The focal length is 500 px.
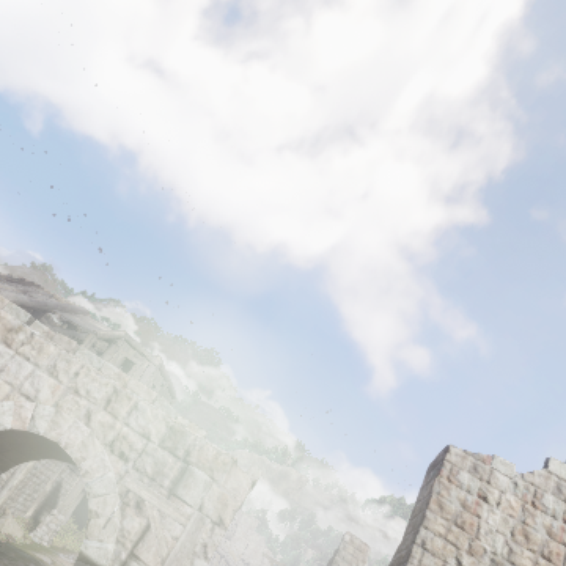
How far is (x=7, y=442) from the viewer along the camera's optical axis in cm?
1028

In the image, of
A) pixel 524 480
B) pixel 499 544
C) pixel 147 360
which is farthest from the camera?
pixel 147 360

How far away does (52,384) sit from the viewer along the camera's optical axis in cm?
1033

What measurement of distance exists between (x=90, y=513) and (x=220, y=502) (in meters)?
2.49

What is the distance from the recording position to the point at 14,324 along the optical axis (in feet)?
35.2

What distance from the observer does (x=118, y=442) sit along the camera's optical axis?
32.5 ft

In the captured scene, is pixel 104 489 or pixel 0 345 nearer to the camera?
pixel 104 489

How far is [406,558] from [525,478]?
3.18 m

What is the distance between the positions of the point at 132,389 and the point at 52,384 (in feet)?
5.66

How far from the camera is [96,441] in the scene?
384 inches

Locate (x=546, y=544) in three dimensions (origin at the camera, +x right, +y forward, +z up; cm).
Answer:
(507, 1034, -518)

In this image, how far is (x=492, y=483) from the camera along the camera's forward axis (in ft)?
34.7

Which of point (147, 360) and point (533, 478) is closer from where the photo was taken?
point (533, 478)

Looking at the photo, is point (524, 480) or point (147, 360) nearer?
point (524, 480)

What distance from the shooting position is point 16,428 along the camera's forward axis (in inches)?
379

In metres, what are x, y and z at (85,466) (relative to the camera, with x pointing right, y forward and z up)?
(-3.95, 9.47, -3.66)

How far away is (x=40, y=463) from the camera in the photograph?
20.4 m

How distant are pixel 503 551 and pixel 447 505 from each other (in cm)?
134

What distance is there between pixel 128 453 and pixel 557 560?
8.63 metres

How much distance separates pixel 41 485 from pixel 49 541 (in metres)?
3.22

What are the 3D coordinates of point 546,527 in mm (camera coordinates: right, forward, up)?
(5154, 10517, -4919)

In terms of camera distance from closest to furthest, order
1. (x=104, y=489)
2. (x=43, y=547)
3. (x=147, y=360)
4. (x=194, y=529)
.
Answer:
(x=194, y=529) < (x=104, y=489) < (x=43, y=547) < (x=147, y=360)

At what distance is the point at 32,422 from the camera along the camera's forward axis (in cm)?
973
